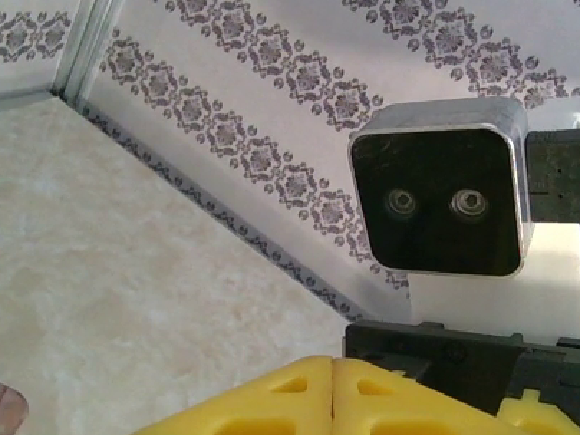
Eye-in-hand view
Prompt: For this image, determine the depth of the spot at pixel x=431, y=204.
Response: From where the picture was taken, the spot at pixel x=431, y=204 is about 141 mm away.

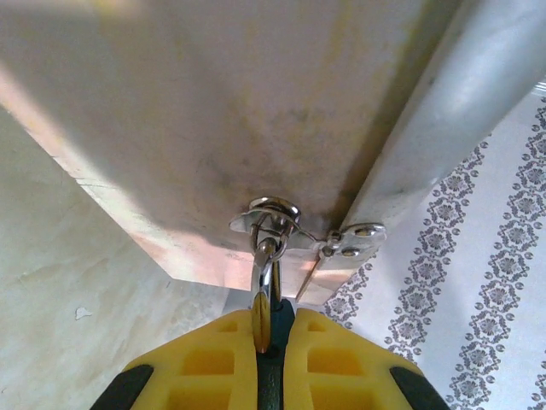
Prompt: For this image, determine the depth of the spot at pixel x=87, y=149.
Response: From where the picture was taken, the spot at pixel x=87, y=149 is about 64 mm away.

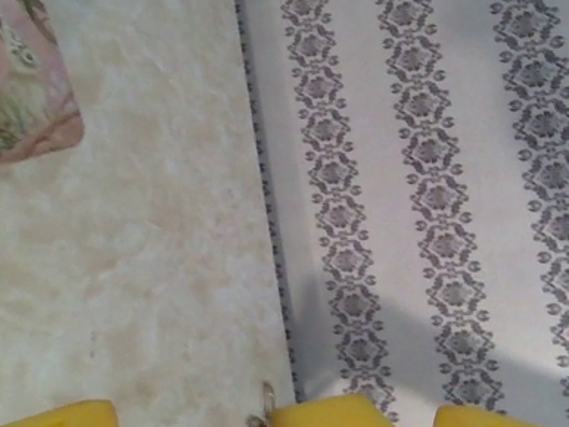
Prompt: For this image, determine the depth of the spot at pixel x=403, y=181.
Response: From where the picture was taken, the spot at pixel x=403, y=181 is about 743 mm away.

